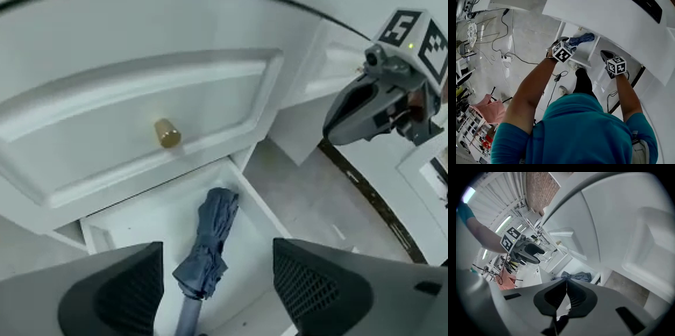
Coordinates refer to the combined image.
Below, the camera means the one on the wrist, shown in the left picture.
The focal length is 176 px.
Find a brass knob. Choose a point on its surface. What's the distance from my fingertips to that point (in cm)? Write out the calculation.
Where the fingertips would meet: at (230, 240), depth ≈ 11.0 cm
Brass knob: at (168, 135), depth ≈ 15.0 cm
Ahead = object depth − fingertip depth = 15.0 − 11.0 = 4.0 cm
Right of the fingertips ≈ -5.2 cm
Down from the fingertips ≈ -7.5 cm
Total distance = √(ahead² + right² + down²) = √(4.0² + (-5.2)² + (-7.5)²) = 10.0 cm
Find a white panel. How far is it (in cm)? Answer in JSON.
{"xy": [81, 126], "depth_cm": 11.4}
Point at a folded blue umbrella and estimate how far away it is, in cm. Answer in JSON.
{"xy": [206, 254], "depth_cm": 28.9}
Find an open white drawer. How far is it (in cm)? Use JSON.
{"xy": [257, 265], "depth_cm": 36.1}
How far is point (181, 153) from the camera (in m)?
0.220
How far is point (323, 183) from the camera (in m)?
0.955
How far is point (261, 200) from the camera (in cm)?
37.2
